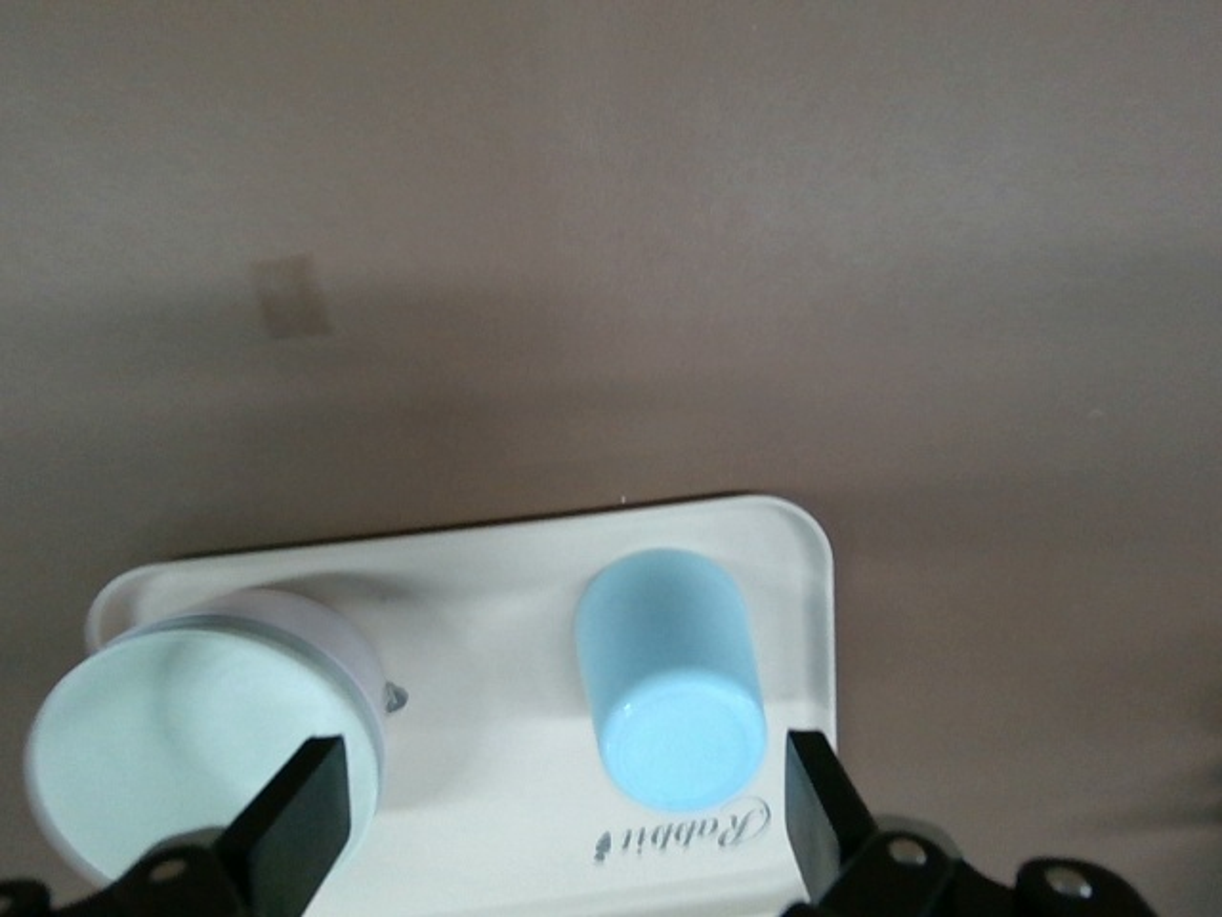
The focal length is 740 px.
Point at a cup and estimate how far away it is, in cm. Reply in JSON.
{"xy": [667, 677], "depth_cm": 24.8}
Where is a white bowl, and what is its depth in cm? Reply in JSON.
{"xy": [193, 738], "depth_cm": 30.5}
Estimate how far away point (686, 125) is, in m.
0.28
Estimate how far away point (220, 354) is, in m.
0.29
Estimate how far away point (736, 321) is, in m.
0.30
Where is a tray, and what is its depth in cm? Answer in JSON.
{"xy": [480, 591], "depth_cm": 32.1}
